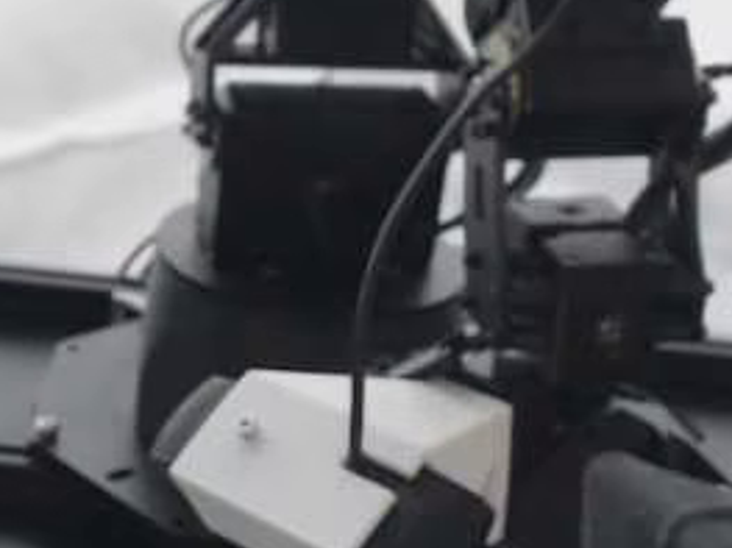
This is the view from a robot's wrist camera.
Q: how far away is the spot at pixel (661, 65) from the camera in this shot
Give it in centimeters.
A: 43.8 cm
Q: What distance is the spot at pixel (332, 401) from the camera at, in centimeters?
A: 43.3 cm
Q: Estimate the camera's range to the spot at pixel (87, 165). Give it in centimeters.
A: 96.6 cm
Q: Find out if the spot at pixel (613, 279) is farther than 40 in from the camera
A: No
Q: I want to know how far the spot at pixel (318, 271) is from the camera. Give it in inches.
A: 23.9 in
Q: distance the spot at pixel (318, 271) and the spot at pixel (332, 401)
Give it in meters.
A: 0.177 m
